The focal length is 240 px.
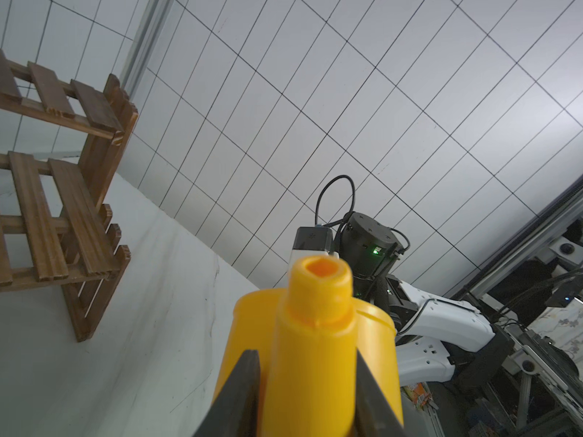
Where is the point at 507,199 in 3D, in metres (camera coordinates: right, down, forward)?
(0.492, -0.041, 0.567)

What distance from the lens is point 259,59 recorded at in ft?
1.889

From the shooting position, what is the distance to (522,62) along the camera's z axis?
0.496 m

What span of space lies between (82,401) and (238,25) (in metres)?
0.698

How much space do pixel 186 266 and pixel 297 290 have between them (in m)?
0.581

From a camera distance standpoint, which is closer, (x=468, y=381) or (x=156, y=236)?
(x=468, y=381)

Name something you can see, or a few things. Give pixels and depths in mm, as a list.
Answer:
- spout (317, 340): 61 mm

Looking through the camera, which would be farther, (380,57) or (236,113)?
(236,113)

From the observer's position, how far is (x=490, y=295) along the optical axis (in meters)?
0.586

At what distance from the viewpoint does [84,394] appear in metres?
0.312

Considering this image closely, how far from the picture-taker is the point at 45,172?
1.084 ft

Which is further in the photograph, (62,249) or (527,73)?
(527,73)

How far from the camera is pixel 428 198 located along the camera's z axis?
1.969 feet

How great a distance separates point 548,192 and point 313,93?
558 millimetres

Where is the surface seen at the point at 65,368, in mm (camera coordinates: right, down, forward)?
(-297, 184, 317)

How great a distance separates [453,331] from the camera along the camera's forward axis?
39.1cm

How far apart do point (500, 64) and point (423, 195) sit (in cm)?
28.0

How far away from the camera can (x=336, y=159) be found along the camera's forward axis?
61.2cm
